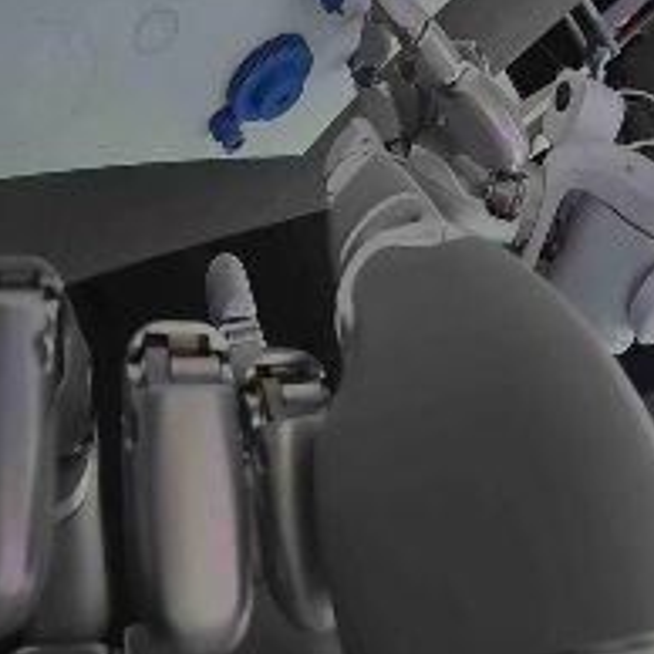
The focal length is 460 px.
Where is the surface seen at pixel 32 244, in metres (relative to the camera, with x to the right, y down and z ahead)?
(-0.188, -0.040, 0.254)

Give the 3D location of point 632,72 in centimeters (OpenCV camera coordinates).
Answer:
(106.5, -71.1, 126.6)

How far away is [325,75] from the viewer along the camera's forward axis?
13.17 inches

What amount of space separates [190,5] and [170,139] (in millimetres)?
94

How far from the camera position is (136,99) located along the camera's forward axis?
21.8 cm

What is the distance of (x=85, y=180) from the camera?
25.0 centimetres

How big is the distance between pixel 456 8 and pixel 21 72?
0.367 m

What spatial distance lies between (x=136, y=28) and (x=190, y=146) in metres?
0.118

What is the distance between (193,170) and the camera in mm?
334

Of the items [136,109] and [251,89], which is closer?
[136,109]

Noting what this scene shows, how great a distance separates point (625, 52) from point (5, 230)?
5.951 ft

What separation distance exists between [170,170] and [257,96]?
3.31 inches

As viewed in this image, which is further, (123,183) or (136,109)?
(123,183)

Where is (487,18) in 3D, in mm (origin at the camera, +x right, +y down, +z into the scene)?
(175, -273, 436)

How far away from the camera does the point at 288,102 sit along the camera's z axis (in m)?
0.291

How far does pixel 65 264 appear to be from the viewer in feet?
1.002

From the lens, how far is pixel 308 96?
0.348m

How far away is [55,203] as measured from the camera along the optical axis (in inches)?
9.66

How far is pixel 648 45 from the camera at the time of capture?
1208 mm

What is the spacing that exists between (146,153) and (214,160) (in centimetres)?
8.3
